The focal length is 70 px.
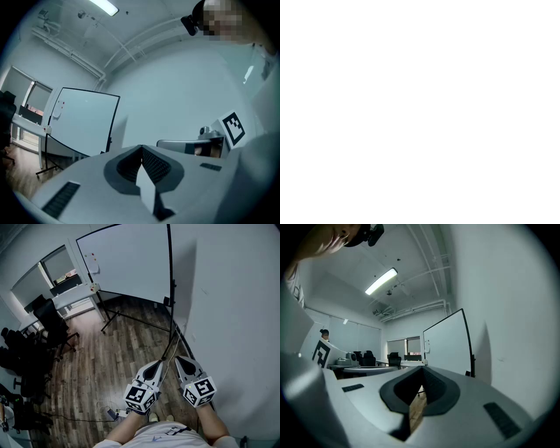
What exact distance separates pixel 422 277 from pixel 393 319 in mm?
2360

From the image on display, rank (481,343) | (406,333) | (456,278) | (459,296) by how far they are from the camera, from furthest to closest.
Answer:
(406,333) → (459,296) → (456,278) → (481,343)

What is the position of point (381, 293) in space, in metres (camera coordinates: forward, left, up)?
(2.227, 1.608, 1.656)

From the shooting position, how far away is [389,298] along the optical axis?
8.431 ft

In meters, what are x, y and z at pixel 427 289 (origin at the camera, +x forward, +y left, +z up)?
(2.366, -0.251, 1.786)

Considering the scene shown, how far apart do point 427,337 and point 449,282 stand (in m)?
2.182

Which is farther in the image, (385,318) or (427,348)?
(385,318)

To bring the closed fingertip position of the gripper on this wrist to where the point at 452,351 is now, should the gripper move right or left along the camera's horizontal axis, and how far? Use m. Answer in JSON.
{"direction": "right", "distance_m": 0.446}

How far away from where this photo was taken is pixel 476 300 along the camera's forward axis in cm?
71.1

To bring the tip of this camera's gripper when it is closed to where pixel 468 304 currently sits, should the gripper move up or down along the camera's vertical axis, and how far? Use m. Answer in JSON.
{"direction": "up", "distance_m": 0.628}

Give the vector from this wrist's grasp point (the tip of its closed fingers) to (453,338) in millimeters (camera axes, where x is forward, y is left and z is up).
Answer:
(724, -448, -10)

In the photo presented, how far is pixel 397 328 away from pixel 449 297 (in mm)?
2683

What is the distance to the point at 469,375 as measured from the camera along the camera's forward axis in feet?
1.879

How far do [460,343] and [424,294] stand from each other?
2592 mm

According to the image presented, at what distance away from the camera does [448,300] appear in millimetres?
2308

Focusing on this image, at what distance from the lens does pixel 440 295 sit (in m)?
2.403

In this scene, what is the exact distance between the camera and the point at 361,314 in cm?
229.3

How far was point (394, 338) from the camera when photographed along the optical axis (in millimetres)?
3081

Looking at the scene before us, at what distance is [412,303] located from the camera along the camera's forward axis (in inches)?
110.47

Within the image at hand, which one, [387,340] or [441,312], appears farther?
[387,340]

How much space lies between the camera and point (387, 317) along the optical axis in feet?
9.386

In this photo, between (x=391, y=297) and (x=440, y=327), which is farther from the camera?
(x=391, y=297)

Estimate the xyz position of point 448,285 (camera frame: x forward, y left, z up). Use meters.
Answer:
(2.063, -1.026, 1.820)

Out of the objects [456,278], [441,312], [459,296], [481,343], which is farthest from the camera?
[441,312]

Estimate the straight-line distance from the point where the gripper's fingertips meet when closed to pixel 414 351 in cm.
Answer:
268.9

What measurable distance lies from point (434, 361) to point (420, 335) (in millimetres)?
1489

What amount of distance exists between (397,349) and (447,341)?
8.545 ft
